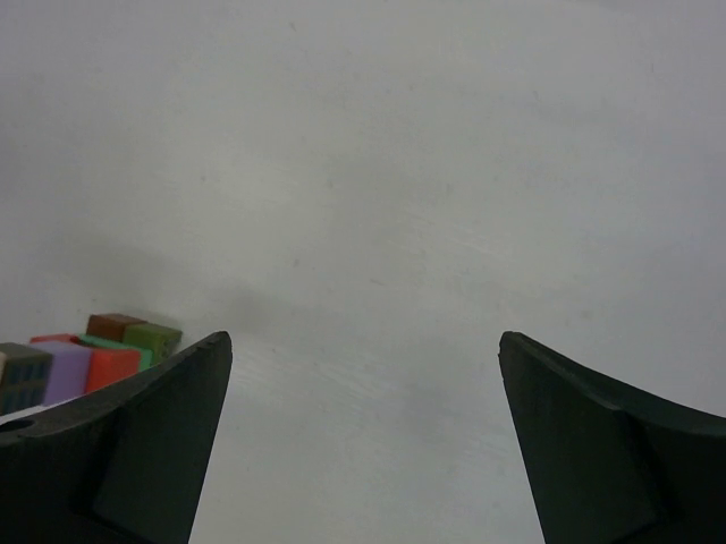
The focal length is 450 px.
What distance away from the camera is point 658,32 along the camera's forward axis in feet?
1.058

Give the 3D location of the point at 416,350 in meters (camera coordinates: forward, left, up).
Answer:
(0.334, -0.033, -0.053)

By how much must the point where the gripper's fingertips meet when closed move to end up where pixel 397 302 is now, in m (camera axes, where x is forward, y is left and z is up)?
(0.188, -0.021, 0.001)

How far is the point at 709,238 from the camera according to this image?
0.313m

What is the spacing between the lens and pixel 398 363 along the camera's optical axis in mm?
335

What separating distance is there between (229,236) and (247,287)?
0.043 meters

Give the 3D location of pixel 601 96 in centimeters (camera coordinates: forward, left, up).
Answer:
(32.5, -16.9, 13.4)

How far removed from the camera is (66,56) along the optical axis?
0.377 m

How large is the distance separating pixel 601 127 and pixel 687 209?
8.4 centimetres

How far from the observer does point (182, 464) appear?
109 millimetres

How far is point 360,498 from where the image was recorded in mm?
332

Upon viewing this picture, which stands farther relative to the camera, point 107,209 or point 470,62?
point 107,209

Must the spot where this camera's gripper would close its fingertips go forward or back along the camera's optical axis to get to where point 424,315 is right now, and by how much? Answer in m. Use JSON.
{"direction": "forward", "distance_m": 0.185}

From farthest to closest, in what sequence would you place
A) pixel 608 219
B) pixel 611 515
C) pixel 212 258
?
pixel 212 258
pixel 608 219
pixel 611 515

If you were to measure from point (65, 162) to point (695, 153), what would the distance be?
49.6 centimetres

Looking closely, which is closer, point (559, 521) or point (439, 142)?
point (559, 521)

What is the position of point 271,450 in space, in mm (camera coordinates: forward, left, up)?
(341, 77, -132)

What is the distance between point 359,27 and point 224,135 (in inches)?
5.40

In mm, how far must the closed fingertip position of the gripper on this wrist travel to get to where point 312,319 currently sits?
199

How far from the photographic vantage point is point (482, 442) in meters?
0.325

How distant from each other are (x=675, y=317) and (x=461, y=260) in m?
0.156

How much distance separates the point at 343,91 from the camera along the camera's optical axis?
349 millimetres

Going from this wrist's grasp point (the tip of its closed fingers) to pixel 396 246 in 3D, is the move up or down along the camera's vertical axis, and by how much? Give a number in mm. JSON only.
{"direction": "up", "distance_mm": 43}

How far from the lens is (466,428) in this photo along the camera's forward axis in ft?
1.072

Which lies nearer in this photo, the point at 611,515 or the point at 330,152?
the point at 611,515

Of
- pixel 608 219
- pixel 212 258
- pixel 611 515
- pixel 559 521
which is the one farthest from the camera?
pixel 212 258

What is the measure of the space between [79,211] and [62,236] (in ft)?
0.084
